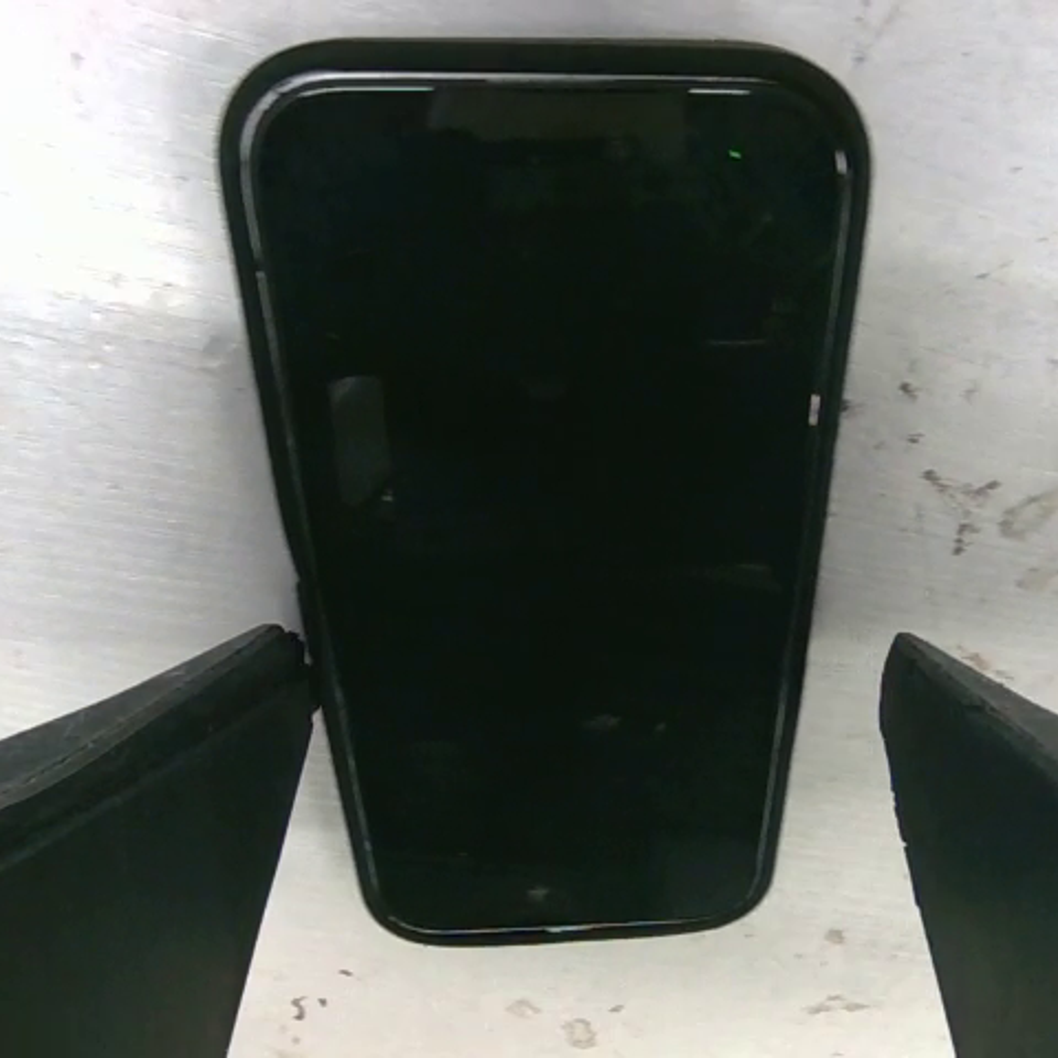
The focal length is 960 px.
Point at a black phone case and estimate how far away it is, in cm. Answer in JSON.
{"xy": [336, 56], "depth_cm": 10.8}
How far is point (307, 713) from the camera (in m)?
0.148
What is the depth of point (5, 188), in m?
0.116
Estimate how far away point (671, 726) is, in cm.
15.9
